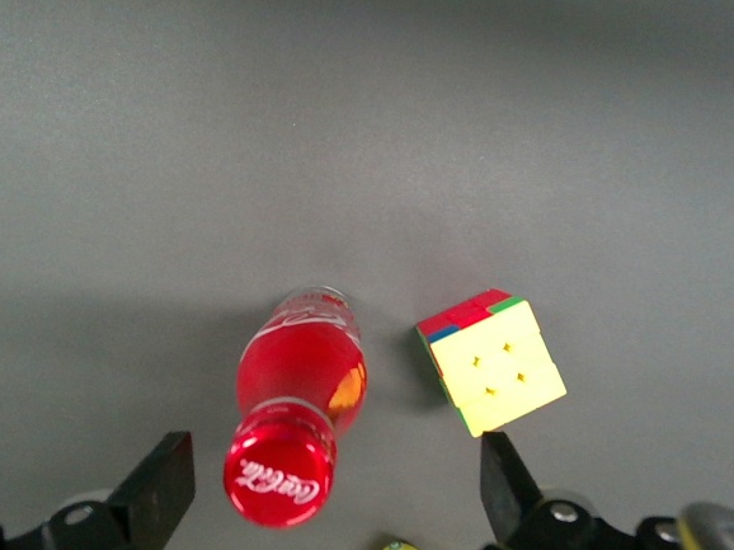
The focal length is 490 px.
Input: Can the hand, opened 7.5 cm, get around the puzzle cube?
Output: Yes
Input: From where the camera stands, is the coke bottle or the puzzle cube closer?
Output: coke bottle
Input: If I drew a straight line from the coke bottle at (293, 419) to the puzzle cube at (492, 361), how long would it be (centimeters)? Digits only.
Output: 15.0
